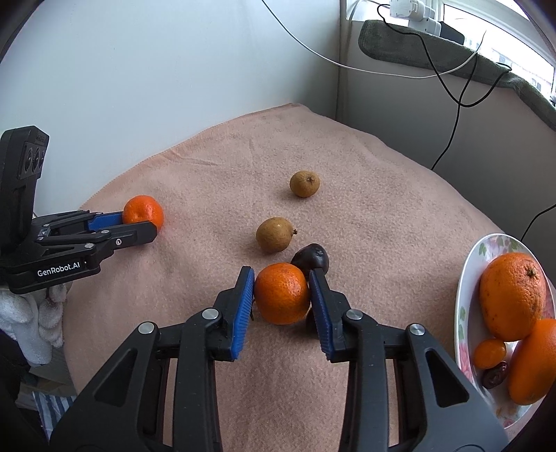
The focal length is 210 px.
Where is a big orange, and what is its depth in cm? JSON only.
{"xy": [282, 297], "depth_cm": 10.9}
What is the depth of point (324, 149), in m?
0.25
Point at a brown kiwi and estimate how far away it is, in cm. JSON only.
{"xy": [275, 233], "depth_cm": 15.1}
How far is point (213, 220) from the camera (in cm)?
18.5
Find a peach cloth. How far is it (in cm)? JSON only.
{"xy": [394, 228], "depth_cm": 16.9}
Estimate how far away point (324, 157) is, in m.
0.24
